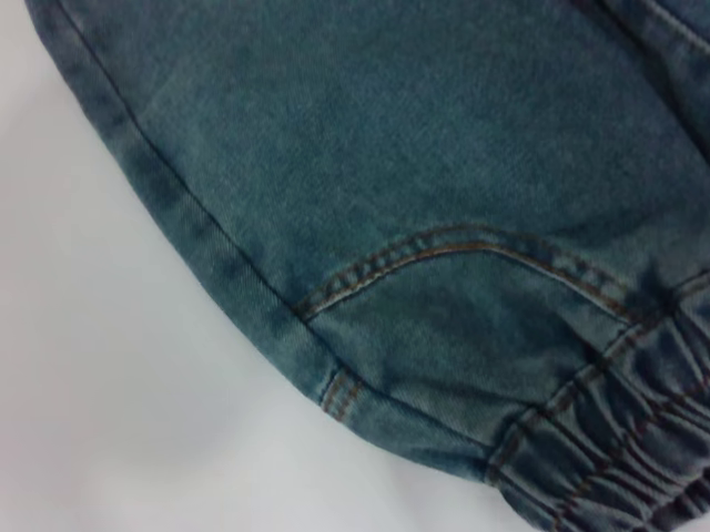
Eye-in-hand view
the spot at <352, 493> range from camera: 24.7 cm
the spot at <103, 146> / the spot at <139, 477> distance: 14.1 cm
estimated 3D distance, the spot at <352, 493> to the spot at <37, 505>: 12.7 cm
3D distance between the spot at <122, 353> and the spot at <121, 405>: 2.1 cm
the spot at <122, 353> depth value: 27.2 cm
